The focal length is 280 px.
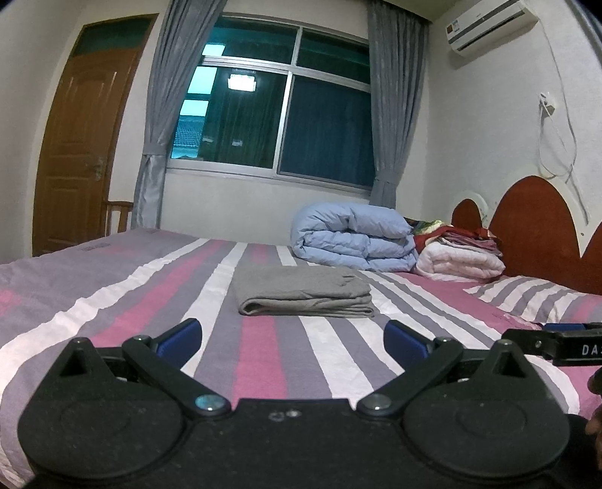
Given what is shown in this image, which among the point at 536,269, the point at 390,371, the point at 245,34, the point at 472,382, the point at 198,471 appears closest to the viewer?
the point at 198,471

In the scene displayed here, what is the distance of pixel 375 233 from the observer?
1.164 meters

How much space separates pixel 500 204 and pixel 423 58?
161.5cm

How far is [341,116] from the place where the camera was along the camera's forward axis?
2064mm

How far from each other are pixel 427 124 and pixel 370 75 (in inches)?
25.35

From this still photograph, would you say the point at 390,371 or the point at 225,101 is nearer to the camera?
the point at 390,371

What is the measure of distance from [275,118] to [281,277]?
1699mm

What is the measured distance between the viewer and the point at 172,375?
0.068 m

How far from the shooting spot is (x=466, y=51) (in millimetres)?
1430

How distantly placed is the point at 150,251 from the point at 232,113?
1.433m

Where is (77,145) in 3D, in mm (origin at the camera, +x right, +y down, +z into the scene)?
(-1690, -770, 1552)

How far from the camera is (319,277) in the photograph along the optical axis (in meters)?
0.663

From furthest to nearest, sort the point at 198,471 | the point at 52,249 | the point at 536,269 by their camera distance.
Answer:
the point at 52,249
the point at 536,269
the point at 198,471

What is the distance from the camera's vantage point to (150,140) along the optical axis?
164.0 centimetres

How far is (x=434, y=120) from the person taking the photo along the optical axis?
202.7 centimetres

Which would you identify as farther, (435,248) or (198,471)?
(435,248)

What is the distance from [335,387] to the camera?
29.1 centimetres

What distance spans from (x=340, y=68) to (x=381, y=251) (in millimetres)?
1704

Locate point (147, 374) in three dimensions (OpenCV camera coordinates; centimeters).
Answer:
(-4.5, 3.8, 6.8)

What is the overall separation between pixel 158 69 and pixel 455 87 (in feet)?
7.280

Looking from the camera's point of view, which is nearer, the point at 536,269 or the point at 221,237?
the point at 536,269

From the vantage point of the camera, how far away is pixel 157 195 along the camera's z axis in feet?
5.630

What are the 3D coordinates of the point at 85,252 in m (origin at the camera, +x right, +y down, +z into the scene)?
(-0.655, 0.020, 0.678)
